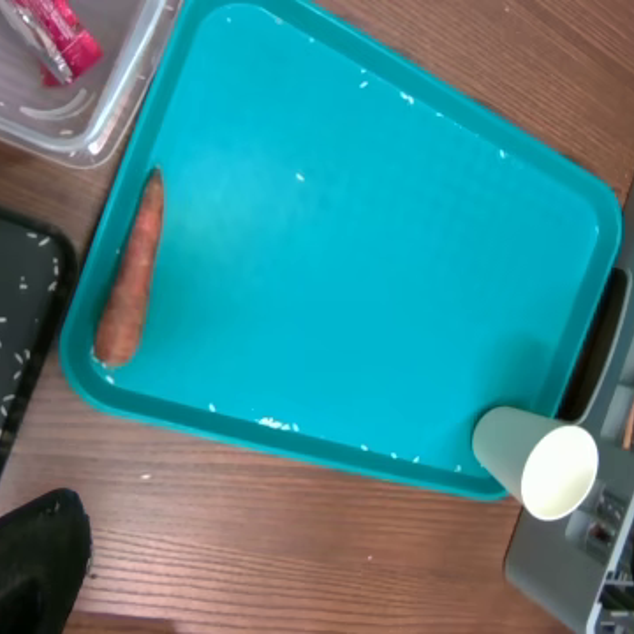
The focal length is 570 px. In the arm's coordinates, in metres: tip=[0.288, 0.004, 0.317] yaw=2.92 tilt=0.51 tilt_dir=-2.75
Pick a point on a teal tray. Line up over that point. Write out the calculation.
Teal tray: at (390, 240)
Spot straight below the gripper: (162, 292)
Error right in the image ~ 0.170 m
Error up in the image ~ 0.034 m
Image right, in the arm's axes = (cos(yaw), sin(yaw)) = (cos(2.92), sin(2.92)) = (-0.976, 0.220)
Image up, in the arm's axes = (-sin(yaw), cos(yaw)) = (-0.220, -0.976)
Move = error right * image right + error up * image up = 0.170 * (-0.976, 0.220) + 0.034 * (-0.220, -0.976) = (-0.173, 0.004) m
Target = tip + move = (0.288, 0.004) + (-0.173, 0.004) = (0.115, 0.008) m
Distance to move = sqrt((-0.173)**2 + 0.004**2) = 0.173 m
Lined up already (within 0.02 m)? 0.173 >= 0.02, so no
